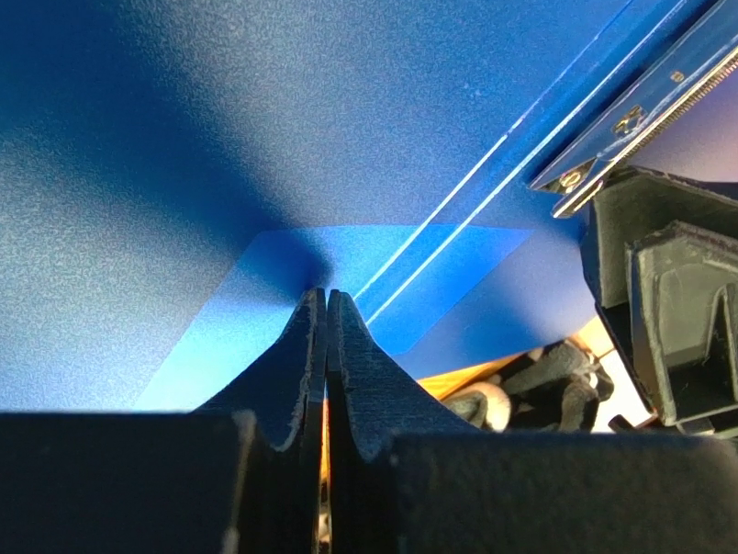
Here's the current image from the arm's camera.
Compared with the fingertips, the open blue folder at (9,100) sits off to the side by 3.8 cm to the left.
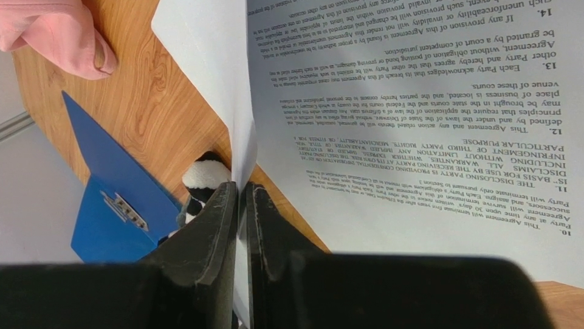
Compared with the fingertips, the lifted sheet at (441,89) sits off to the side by 9.9 cm to the right.
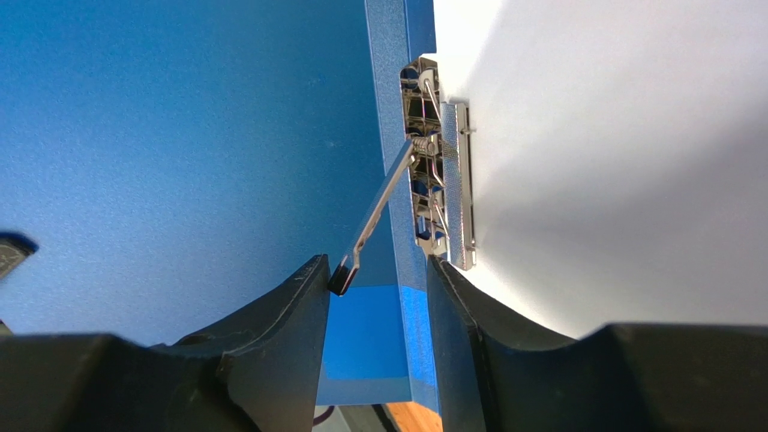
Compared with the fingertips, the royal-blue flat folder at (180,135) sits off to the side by 10.1 cm to the left.
